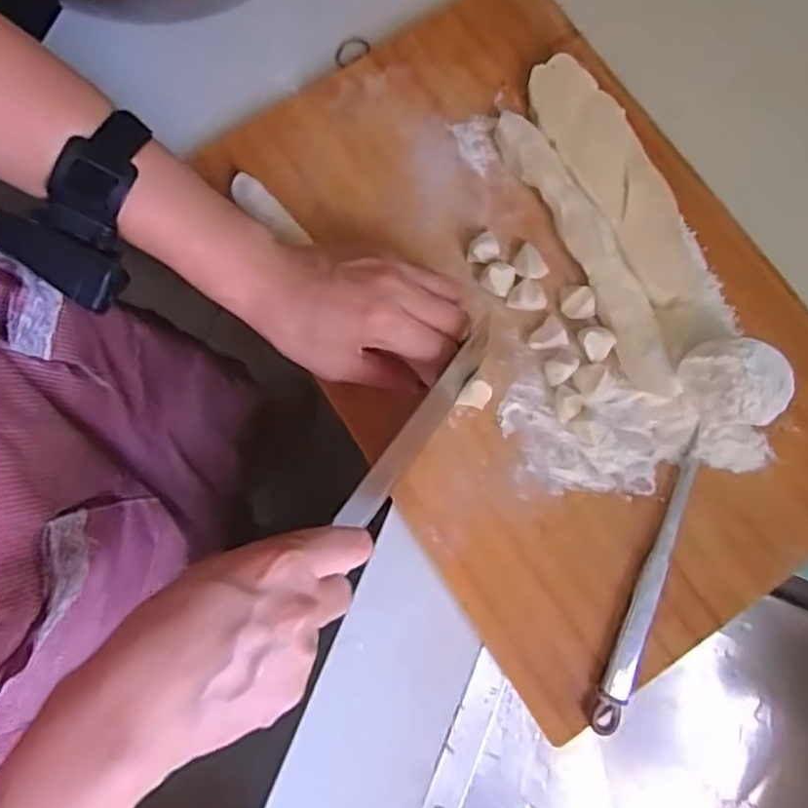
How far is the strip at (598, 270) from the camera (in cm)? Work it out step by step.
Edge pixels: (510, 111), (671, 396)
Physical size ≈ 22.4 cm
Size in pixels = √((671 − 510)² + (396 − 111)²) = 327 px
Focal length ≈ 670 px
Depth = focal length × physical size ÷ size in pixels = 670 × 22.4 ÷ 327 = 45.9 cm
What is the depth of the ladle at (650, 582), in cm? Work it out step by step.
Edge pixels: (782, 352), (590, 717)
Physical size ≈ 24.8 cm
Size in pixels = √((782 − 590)² + (717 − 352)²) = 412 px
Depth = focal length × physical size ÷ size in pixels = 670 × 24.8 ÷ 412 = 40.3 cm
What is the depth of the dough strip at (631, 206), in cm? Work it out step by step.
Edge pixels: (548, 60), (710, 342)
Physical size ≈ 22.6 cm
Size in pixels = √((710 − 548)² + (342 − 60)²) = 325 px
Depth = focal length × physical size ÷ size in pixels = 670 × 22.6 ÷ 325 = 46.6 cm
